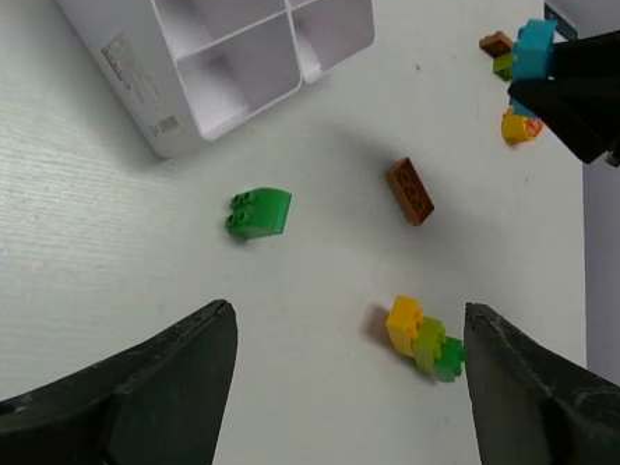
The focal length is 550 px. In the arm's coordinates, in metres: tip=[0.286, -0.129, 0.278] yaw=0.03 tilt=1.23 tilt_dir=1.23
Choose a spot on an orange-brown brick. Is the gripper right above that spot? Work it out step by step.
Orange-brown brick: pixel (401, 178)
Where the gripper would land: (53, 335)
Gap right in the picture ≈ 0.289 m
Gap up in the picture ≈ 0.161 m
Picture right, in the arm's axes = (cos(yaw), sin(yaw)) = (cos(0.03), sin(0.03)) = (1.000, 0.030)
Picture up, in the arm's axes = (-sin(yaw), cos(yaw)) = (-0.030, 1.000)
Move = gap right × picture right + gap up × picture up = 0.289 × (1.000, 0.030) + 0.161 × (-0.030, 1.000) = (0.284, 0.170) m
Target = tip + move = (0.286, -0.129) + (0.284, 0.170) = (0.570, 0.041) m
Length of the move = √(0.284² + 0.170²) = 0.331 m
Lined up (within 0.02 m)? 0.331 ≥ 0.02, so no
